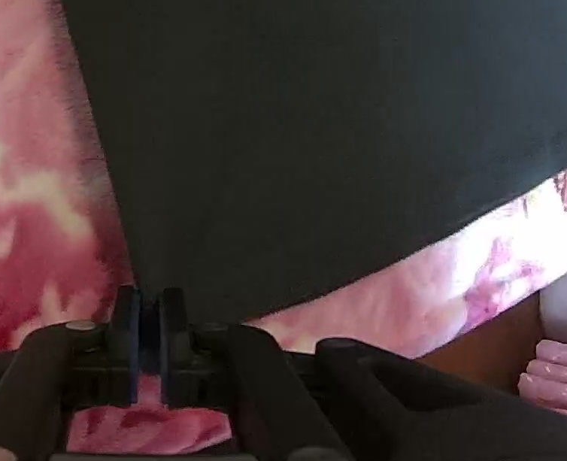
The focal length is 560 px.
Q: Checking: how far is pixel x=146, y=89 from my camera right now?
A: 19.4 cm
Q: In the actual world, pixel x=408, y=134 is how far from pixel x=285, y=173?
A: 7.5 cm
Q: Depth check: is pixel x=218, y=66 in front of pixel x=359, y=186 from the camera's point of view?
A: yes
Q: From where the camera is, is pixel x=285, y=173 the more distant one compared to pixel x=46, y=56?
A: yes
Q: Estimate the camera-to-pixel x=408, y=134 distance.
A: 26.4 cm
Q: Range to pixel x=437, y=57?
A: 27.8 cm
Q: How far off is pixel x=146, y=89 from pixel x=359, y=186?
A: 10.4 cm
